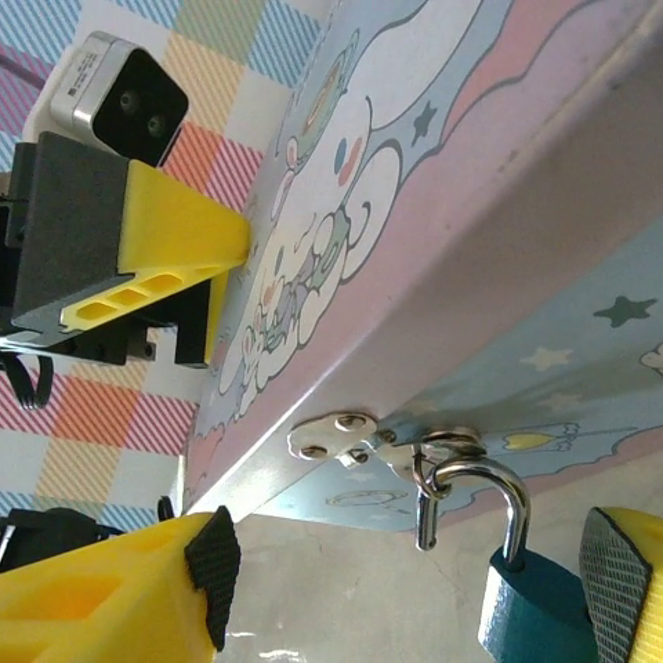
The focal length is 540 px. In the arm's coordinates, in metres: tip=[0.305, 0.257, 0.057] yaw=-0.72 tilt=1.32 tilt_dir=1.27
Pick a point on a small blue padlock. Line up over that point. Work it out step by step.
Small blue padlock: pixel (535, 613)
Spot straight below the gripper: (521, 556)
Error right in the picture ~ 0.000 m
Error up in the picture ~ -0.011 m
Picture right, in the arm's axes = (cos(yaw), sin(yaw)) = (cos(-0.72), sin(-0.72)) = (0.752, -0.659)
Picture up, in the arm's axes = (-sin(yaw), cos(yaw)) = (0.659, 0.752)
Move = error right * picture right + error up * picture up = 0.000 * (0.752, -0.659) + (-0.011) * (0.659, 0.752) = (-0.007, -0.008) m
New position = tip + move = (0.305, 0.257) + (-0.007, -0.008) = (0.298, 0.249) m
Length of the move = sqrt((-0.007)**2 + (-0.008)**2) = 0.011 m
Lined up before the move (within 0.02 m)? 0.011 < 0.02, so yes
